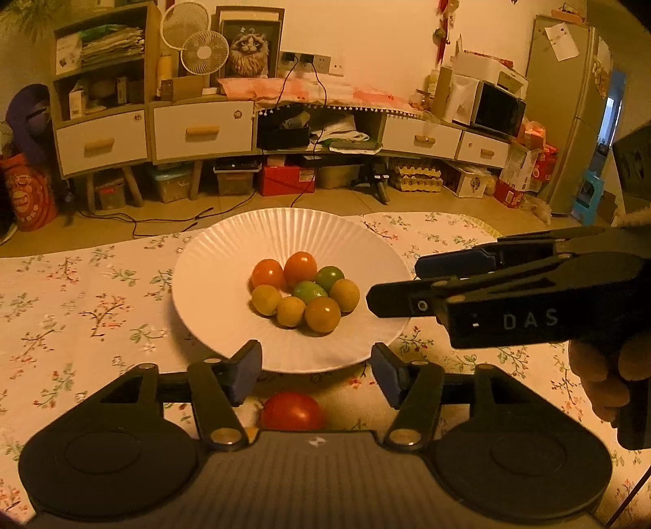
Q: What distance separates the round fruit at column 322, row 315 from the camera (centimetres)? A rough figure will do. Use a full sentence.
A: The z-distance from the camera to the round fruit at column 322, row 315 is 23 cm.
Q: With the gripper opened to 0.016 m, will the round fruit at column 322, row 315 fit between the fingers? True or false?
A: False.
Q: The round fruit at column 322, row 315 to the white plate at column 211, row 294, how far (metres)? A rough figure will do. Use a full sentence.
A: The 3D distance between the round fruit at column 322, row 315 and the white plate at column 211, row 294 comes to 0.10 m.
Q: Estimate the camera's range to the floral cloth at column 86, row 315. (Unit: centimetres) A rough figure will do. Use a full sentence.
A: From the viewpoint of this photo, the floral cloth at column 86, row 315 is 23 cm away.
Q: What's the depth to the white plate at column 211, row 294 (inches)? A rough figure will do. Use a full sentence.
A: The distance between the lens and the white plate at column 211, row 294 is 10 in.
